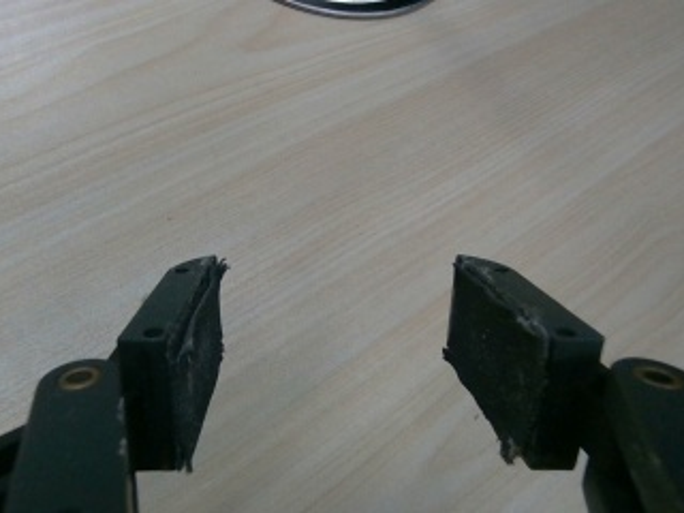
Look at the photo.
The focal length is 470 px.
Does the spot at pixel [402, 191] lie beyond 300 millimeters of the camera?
no
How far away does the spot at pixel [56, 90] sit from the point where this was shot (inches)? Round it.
It's about 6 inches away.
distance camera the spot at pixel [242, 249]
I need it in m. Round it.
Looks like 0.16 meters.
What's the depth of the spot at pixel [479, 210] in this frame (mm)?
Roughly 196 millimeters from the viewpoint.
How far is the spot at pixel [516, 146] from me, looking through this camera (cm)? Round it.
Close to 22 centimeters.
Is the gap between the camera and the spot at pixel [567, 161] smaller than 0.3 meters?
yes
